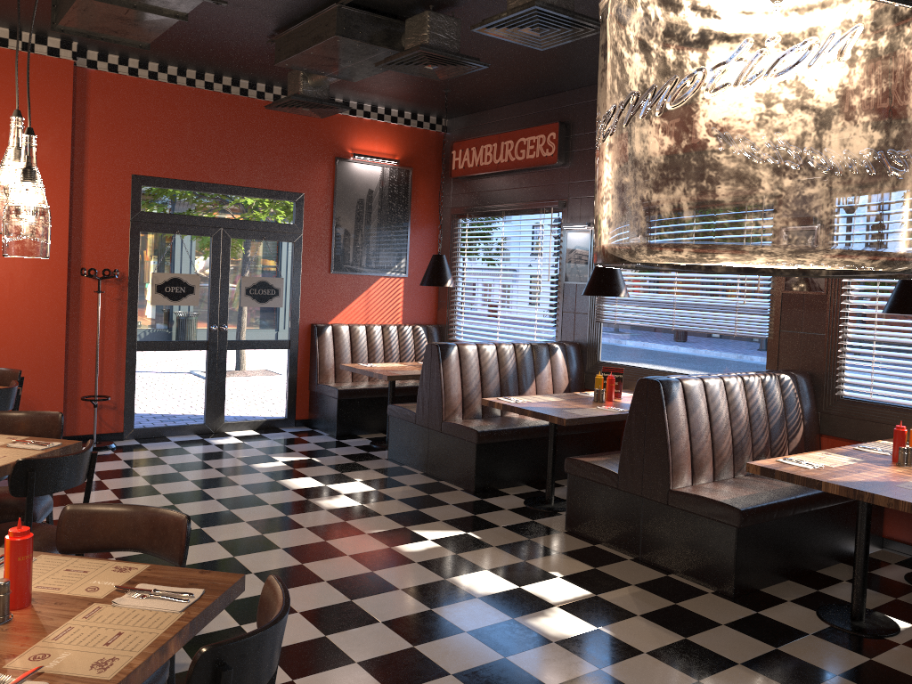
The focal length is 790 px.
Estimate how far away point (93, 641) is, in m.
1.955
